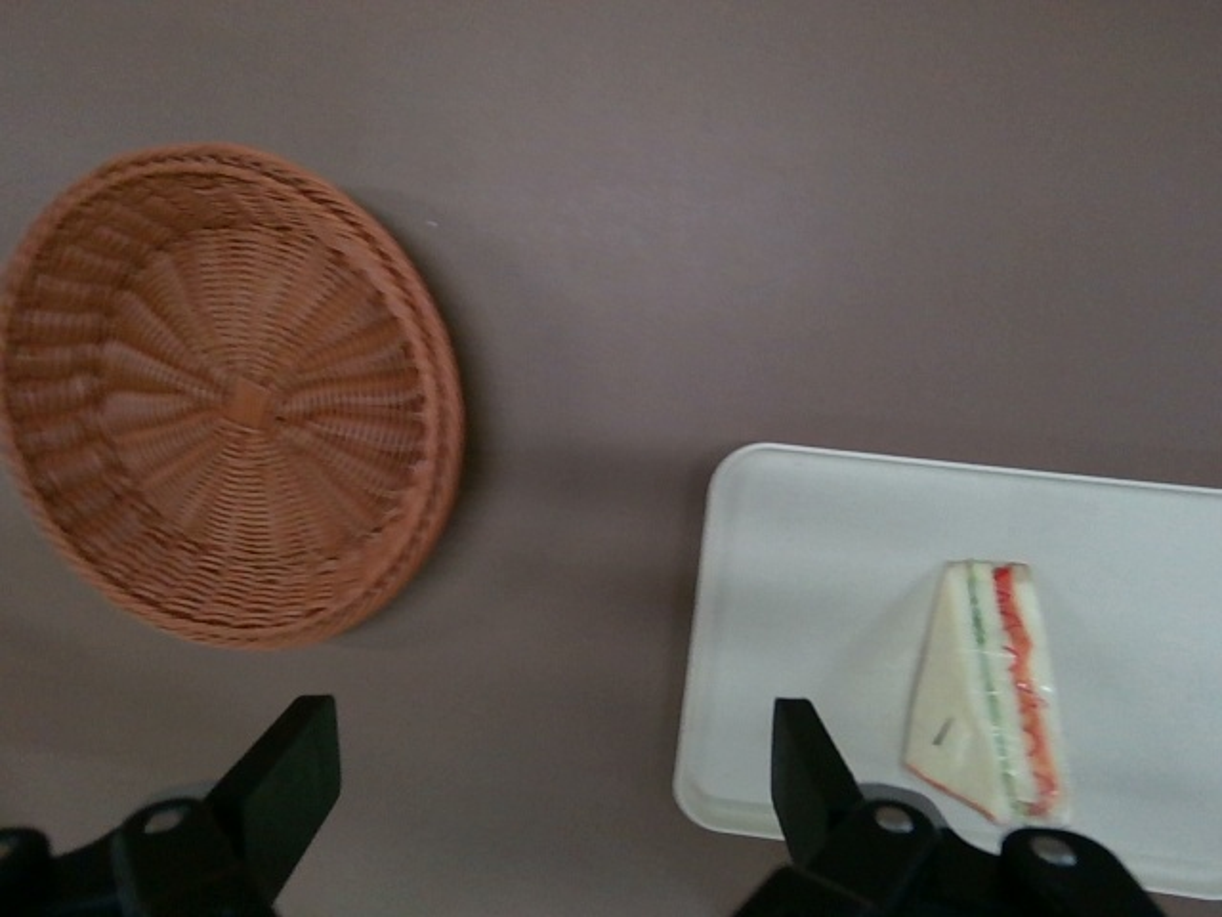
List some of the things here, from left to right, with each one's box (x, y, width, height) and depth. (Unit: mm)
- brown wicker basket: [0, 145, 462, 503], 468 mm
- white tray: [674, 445, 548, 453], 465 mm

